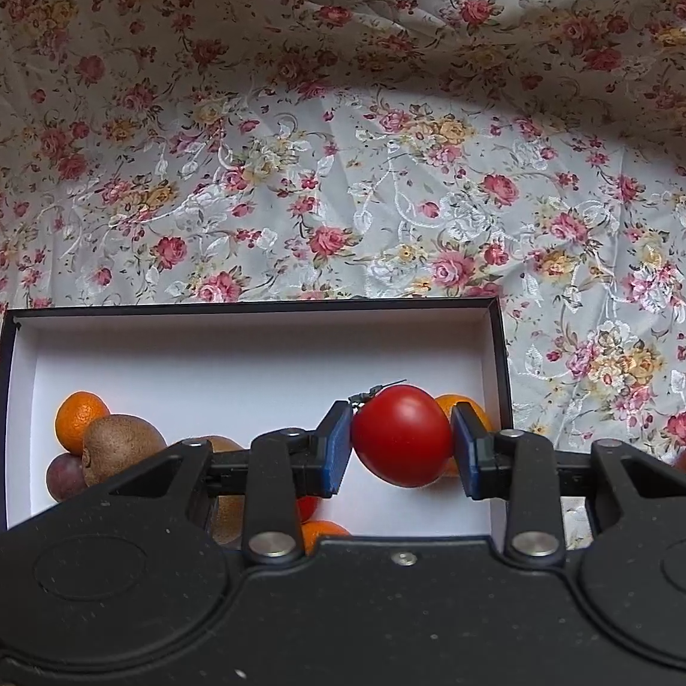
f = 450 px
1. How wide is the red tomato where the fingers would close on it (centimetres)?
about 3 centimeters
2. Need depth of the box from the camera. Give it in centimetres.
about 25 centimeters
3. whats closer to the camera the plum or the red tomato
the red tomato
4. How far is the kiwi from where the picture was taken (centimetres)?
about 18 centimeters
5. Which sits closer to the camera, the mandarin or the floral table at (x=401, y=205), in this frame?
the mandarin
